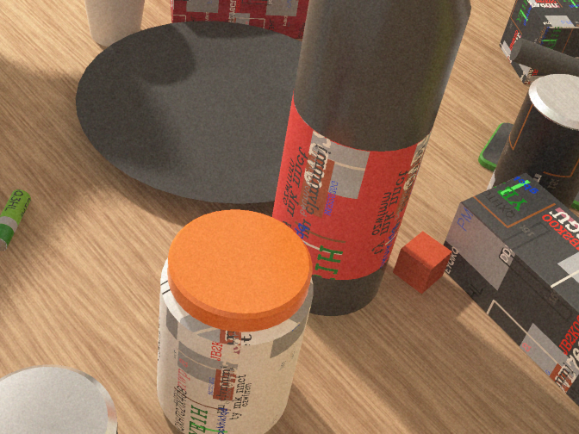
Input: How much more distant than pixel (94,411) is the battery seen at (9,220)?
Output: 0.216 metres
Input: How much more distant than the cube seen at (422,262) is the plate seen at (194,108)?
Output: 0.126 metres
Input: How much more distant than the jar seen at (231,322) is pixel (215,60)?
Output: 0.355 metres
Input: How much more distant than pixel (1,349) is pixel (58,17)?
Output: 0.267 metres
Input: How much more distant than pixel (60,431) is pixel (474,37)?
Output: 0.512 metres
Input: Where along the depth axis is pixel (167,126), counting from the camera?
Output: 0.696 metres
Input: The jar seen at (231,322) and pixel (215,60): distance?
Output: 0.409 metres
